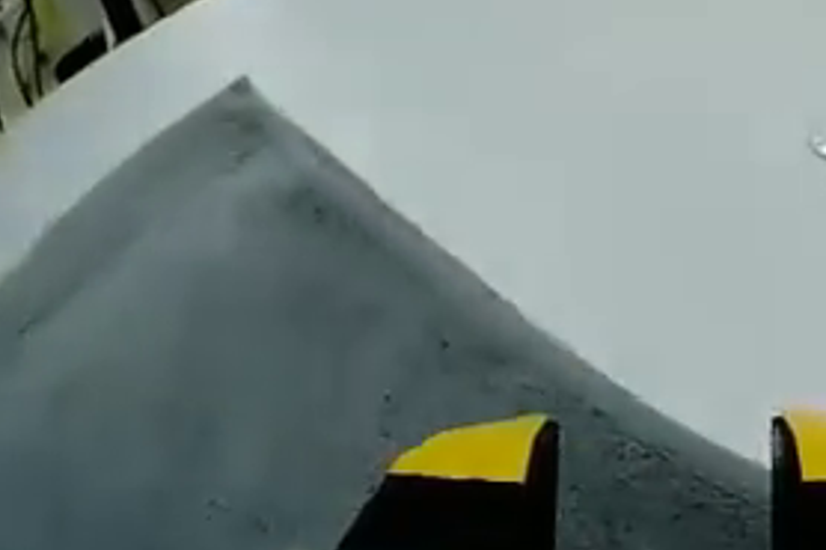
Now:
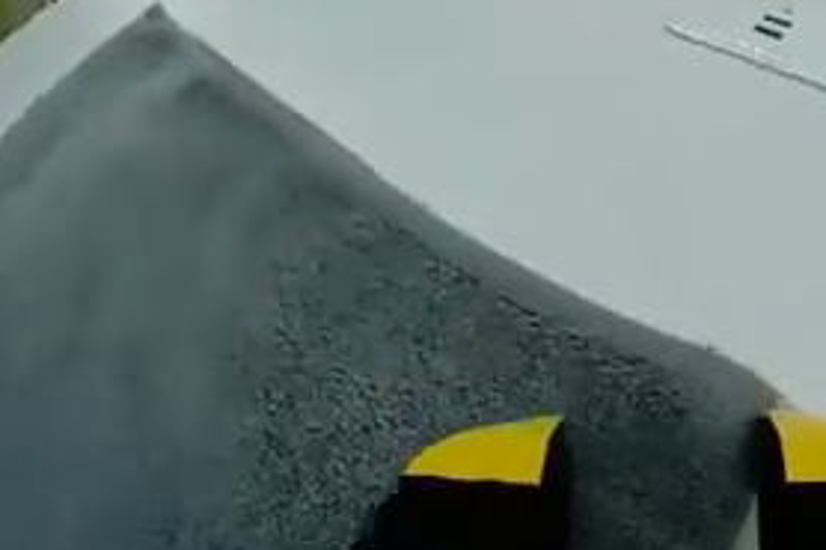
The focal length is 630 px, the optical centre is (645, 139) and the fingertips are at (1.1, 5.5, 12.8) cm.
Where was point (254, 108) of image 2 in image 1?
[343, 196]
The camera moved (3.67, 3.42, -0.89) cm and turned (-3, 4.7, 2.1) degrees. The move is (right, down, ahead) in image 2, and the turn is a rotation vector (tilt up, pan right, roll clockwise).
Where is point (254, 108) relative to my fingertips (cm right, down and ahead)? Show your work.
Same point in image 1: (343, 196)
Lens distortion: too large to triangulate
Depth by eye ≈ 22.0 cm
Right of the camera ≈ -15.9 cm
Down from the camera ≈ -1.3 cm
From the fingertips = (right, down, depth) − fingertips = (-15.9, -1.3, 22.0) − (1.1, 5.5, 12.8) = (-17.0, -6.8, 9.2) cm
Would the fingertips close on that exact spot? no
